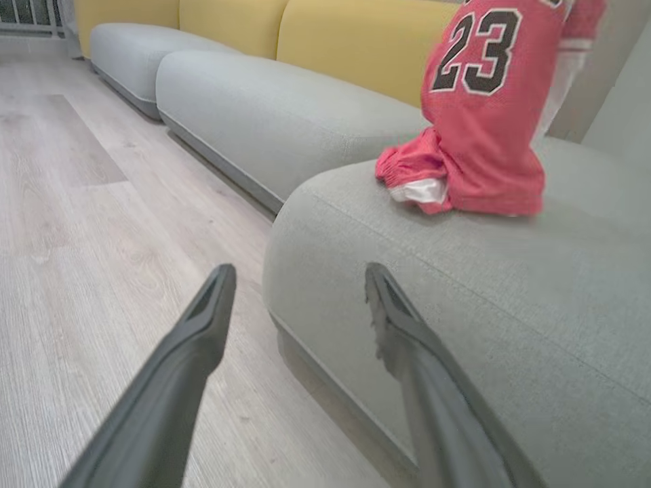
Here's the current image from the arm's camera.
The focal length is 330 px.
grey-green seat (x, y): (555,325)
red jersey (x, y): (485,128)
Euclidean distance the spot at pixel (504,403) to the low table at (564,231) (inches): not in this picture
crumpled red white-striped garment (x, y): (413,172)
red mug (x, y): not visible
